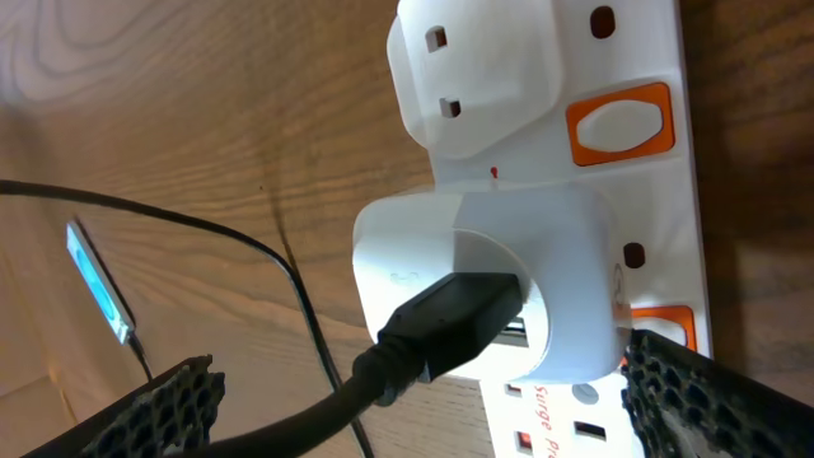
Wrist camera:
Input: Measure how far the socket at column 611, row 51 sits above or below the gripper's centerline in the wrist view. In centimetres, please.
Output: Up: 7 cm
Input: Measure how far the black plug at column 461, row 318 sits above or below the gripper's centerline in the wrist view. In centimetres, please.
Output: Up: 3 cm
Input: Measure how far the orange switch at column 621, row 125 sits above or below the gripper's centerline in the wrist view. In centimetres, please.
Output: Up: 5 cm
Input: Measure how far the white adapter at column 560, row 267 sits above or below the gripper's centerline in the wrist view. In centimetres, please.
Output: Up: 3 cm
Input: Is the orange switch at column 621, row 125 on the gripper's right or left side?
Output: Right
